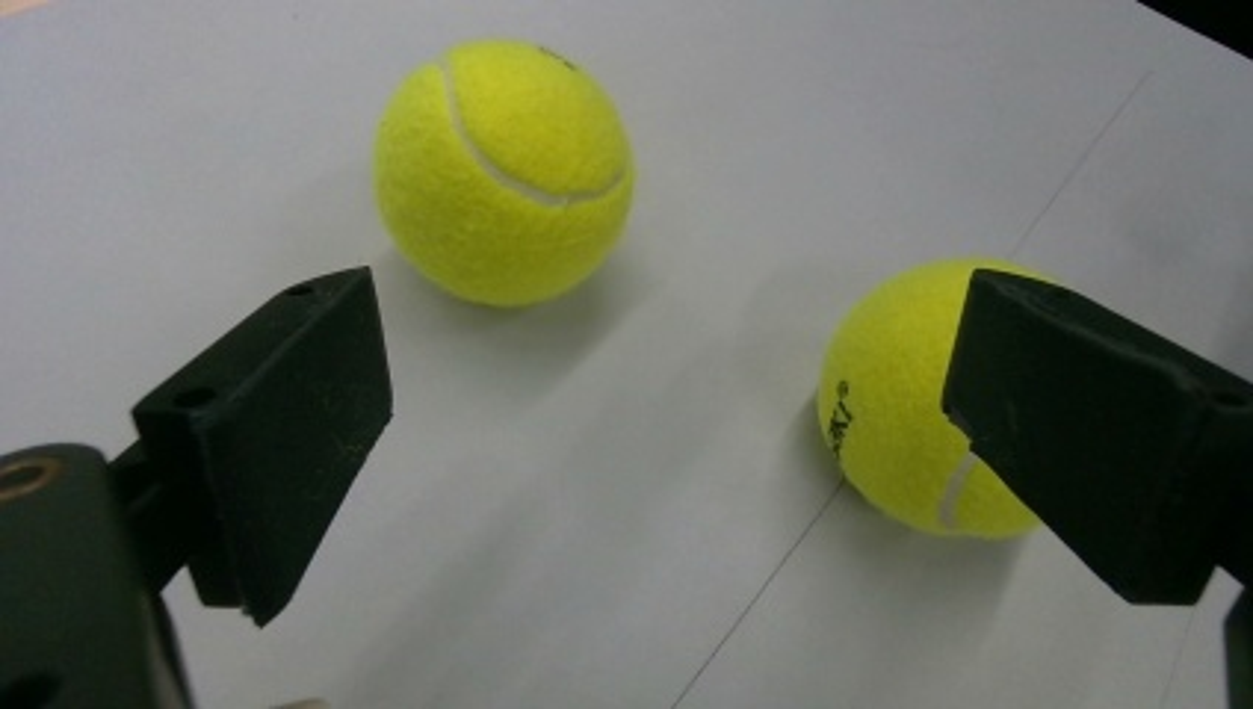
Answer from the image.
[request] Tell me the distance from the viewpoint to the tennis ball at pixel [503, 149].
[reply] Its depth is about 13.8cm.
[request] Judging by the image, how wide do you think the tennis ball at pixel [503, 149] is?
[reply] 6.1cm wide.
